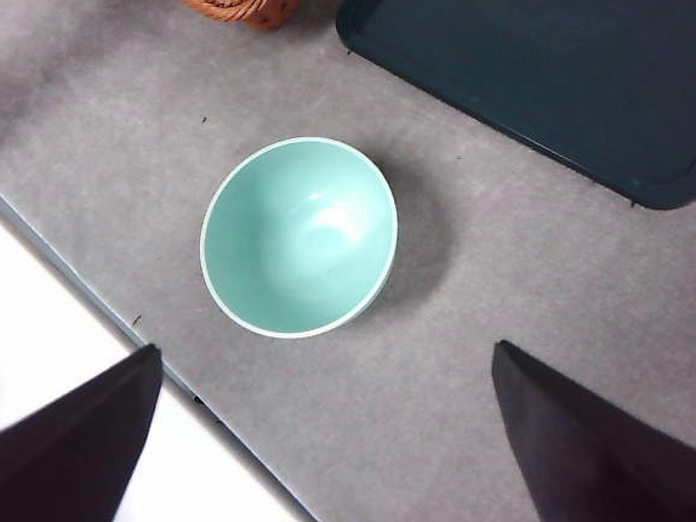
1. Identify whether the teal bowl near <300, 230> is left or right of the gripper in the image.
Left
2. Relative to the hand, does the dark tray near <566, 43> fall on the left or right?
Right
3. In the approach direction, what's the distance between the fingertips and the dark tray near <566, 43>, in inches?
Approximately 10.4 in
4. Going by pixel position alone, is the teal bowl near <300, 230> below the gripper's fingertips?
No
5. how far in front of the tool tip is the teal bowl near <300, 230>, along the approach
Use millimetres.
Approximately 239 mm
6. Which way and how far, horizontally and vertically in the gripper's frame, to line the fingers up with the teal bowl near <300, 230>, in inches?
0.7 in to the left and 2.4 in down
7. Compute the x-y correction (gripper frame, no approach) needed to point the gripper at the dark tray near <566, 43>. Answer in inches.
6.0 in to the right and 2.2 in up
